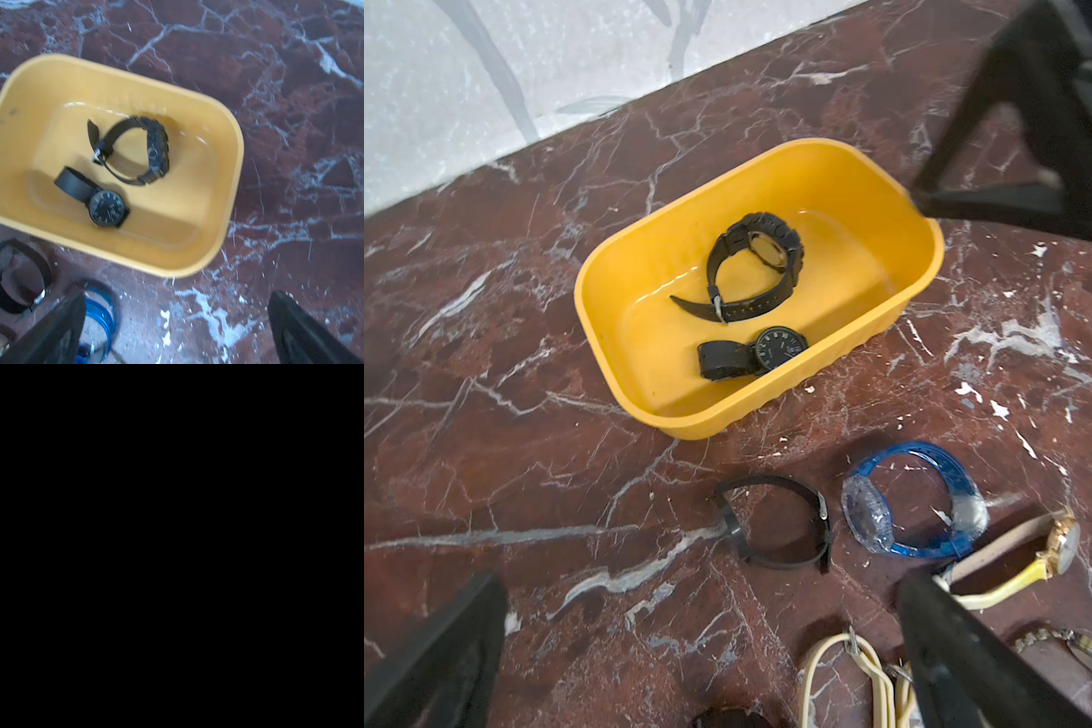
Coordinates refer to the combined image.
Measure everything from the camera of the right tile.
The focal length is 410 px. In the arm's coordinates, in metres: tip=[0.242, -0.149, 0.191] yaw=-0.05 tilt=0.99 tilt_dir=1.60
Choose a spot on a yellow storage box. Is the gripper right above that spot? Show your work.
Yellow storage box: pixel (650, 341)
Going straight down, the gripper lands at: (742, 603)
Offset right in the picture ≈ -0.069 m
Offset up in the picture ≈ 0.182 m
Picture right, in the arm's axes = (cos(yaw), sin(yaw)) = (cos(-0.05), sin(-0.05)) = (0.999, -0.050)
Picture up, in the arm's axes = (-sin(yaw), cos(yaw)) = (0.050, 0.999)
Move = offset right × picture right + offset up × picture up = -0.069 × (0.999, -0.050) + 0.182 × (0.050, 0.999) = (-0.060, 0.185) m
Goal = tip + move = (0.242, -0.149) + (-0.060, 0.185) = (0.182, 0.036) m
Distance to move = √((-0.060)² + 0.185²) = 0.194 m
Lined up (within 0.02 m)? 0.194 ≥ 0.02, so no
